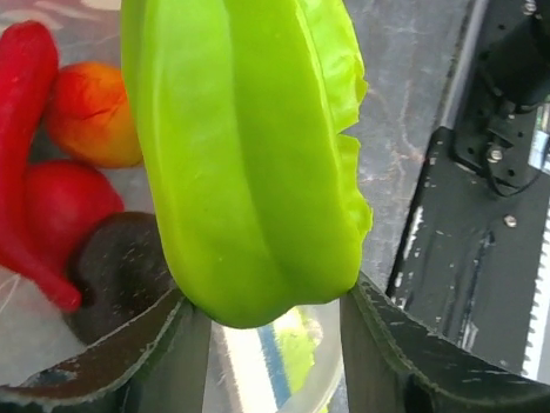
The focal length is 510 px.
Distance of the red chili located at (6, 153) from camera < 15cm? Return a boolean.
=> False
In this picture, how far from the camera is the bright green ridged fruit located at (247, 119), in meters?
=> Depth: 0.097m.
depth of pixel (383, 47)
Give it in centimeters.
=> Roughly 42.4cm from the viewpoint.
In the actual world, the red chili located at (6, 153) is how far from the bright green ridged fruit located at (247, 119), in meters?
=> Somewhere around 0.162m.
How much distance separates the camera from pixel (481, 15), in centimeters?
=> Close to 46.7cm.
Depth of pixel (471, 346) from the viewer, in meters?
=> 0.358m from the camera.
